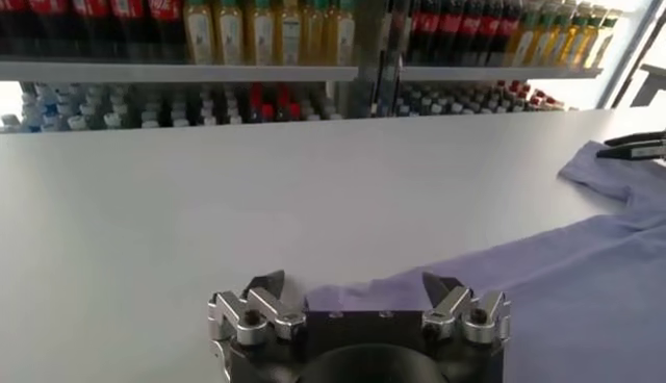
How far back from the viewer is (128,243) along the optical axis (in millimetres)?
243

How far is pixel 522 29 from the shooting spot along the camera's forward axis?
1.077 m

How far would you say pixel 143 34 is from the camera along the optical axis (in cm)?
76.6

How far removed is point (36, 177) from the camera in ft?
0.955

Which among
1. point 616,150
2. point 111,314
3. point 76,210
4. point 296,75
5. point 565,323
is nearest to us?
point 111,314

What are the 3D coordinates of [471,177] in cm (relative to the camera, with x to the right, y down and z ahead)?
(15.0, -2.1, 37.1)

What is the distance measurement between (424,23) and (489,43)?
0.831ft

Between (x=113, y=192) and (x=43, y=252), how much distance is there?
0.073 metres

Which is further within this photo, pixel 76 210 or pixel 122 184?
pixel 122 184

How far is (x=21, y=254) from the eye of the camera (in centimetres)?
22.4

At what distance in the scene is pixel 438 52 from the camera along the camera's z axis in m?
1.035

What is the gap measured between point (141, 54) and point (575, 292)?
0.911 metres

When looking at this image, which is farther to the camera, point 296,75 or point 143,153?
point 296,75

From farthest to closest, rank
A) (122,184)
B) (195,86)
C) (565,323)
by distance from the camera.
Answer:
(195,86) > (122,184) > (565,323)

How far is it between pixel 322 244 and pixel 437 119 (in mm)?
320

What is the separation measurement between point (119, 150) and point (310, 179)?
19.4cm

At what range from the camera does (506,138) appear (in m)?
0.465

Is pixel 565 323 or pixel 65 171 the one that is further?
pixel 65 171

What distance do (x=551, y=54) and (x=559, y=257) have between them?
1173 millimetres

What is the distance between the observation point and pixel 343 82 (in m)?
1.045

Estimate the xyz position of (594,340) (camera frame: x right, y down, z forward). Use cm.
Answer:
(16.7, 9.1, 21.7)

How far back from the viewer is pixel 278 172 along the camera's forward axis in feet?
1.108

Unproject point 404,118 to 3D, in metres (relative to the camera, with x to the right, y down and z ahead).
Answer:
(0.100, -0.111, 0.485)
